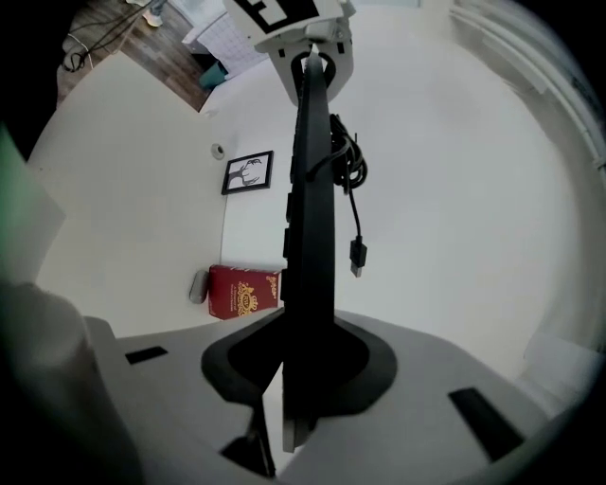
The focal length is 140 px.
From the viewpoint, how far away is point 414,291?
306 mm

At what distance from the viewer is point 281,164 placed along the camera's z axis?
0.473m

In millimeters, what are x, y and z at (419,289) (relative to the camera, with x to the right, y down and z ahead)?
(304, 128, 302)

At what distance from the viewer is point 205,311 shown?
1.356 feet

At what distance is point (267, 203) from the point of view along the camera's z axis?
46.6 centimetres

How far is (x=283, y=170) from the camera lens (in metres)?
0.466

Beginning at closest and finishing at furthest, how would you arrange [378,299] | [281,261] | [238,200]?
[378,299] < [281,261] < [238,200]

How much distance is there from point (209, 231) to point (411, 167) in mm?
691

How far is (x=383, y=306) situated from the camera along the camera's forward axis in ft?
1.065

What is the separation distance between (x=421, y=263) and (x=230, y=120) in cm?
89.1

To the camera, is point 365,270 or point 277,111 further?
point 277,111

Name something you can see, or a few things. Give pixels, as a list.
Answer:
- keyboard [308, 237]

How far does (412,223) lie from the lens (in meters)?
0.328

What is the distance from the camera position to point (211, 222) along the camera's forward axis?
0.462m

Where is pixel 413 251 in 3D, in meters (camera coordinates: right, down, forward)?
(0.288, 0.030, 0.320)

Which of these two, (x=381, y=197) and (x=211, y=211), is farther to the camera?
(x=211, y=211)

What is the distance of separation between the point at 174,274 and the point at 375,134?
76.3 centimetres

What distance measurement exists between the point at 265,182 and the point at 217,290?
40.1cm
